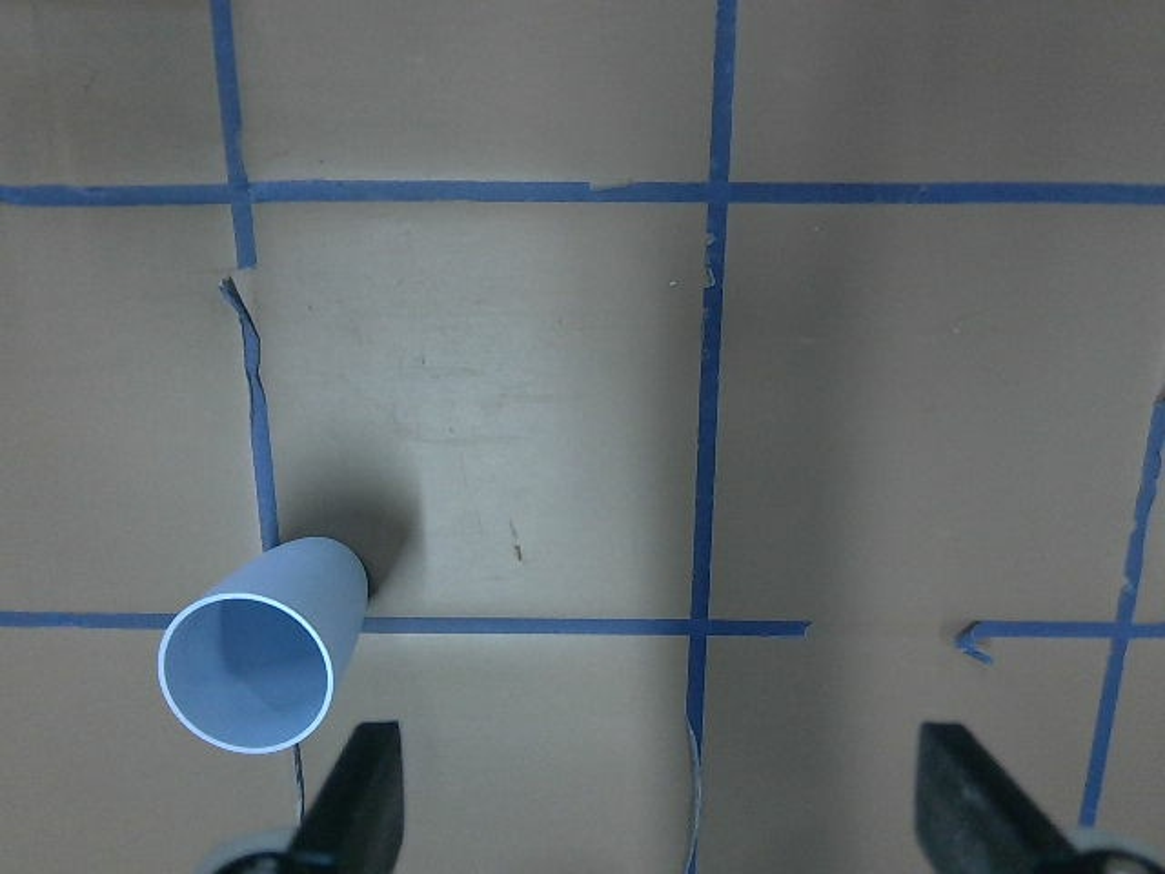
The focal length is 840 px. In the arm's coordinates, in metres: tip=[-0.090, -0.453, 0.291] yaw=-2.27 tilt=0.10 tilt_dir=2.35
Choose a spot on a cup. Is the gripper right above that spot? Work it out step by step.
Cup: pixel (252, 660)
Going straight down, the gripper lands at: (618, 431)
Gap right in the image: about -0.192 m
Gap up in the image: about -0.108 m
Image right, in the arm's axes = (cos(yaw), sin(yaw)) = (cos(-2.27), sin(-2.27)) = (-0.644, -0.765)
Image up, in the arm's axes = (-sin(yaw), cos(yaw)) = (0.765, -0.644)
Move = gap right * image right + gap up * image up = -0.192 * (-0.644, -0.765) + (-0.108) * (0.765, -0.644) = (0.041, 0.216) m
Target = tip + move = (-0.090, -0.453) + (0.041, 0.216) = (-0.049, -0.237) m
Length of the move = sqrt(0.041^2 + 0.216^2) = 0.220 m
Lined up (within 0.02 m)? 0.220 >= 0.02, so no
